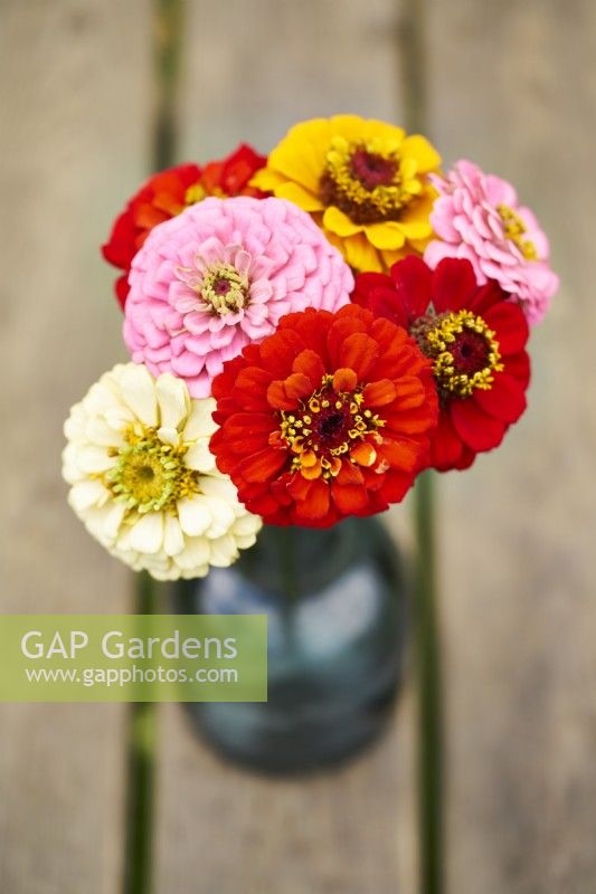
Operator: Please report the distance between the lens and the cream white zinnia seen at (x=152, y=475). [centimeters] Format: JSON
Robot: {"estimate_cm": 46.0}
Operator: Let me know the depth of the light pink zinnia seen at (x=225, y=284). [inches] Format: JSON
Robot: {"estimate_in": 17.5}
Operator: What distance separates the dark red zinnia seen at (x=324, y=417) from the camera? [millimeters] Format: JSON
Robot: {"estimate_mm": 441}
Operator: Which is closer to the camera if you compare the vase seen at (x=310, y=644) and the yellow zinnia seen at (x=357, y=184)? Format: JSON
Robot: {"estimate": "yellow zinnia"}
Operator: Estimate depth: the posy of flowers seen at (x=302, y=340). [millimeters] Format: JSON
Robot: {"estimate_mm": 424}
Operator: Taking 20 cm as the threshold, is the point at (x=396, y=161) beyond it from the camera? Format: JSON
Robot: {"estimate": true}
